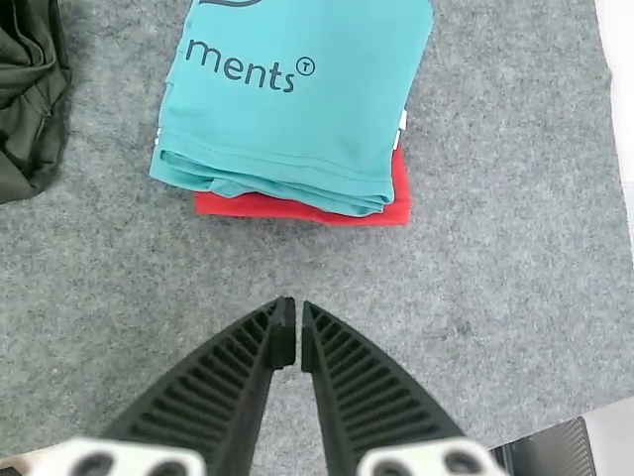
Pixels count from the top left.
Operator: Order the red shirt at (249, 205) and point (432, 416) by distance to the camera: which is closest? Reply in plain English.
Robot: Of point (432, 416) and the red shirt at (249, 205), the one nearer the lens is point (432, 416).
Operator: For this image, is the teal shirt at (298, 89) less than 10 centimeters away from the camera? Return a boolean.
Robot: false
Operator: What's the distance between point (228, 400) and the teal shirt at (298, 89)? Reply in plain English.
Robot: The distance separating point (228, 400) and the teal shirt at (298, 89) is roughly 21.9 centimeters.
